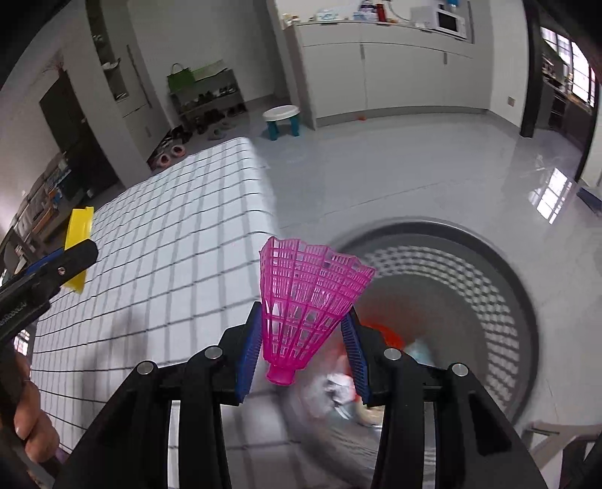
Behind pixel column 379, row 355, at a greater camera distance, sits pixel column 357, row 160, by 1.09m.
Depth-wise, of pixel column 492, row 222 and pixel column 156, row 295, the nearer is pixel column 156, row 295.
Looking at pixel column 475, row 369 and pixel column 191, row 99, the camera sits closer to pixel column 475, row 369.
The distance between the lens and pixel column 413, row 310 is 0.31m.
As the crow flies, pixel column 357, row 160 to pixel column 191, row 99 is 2.36m.
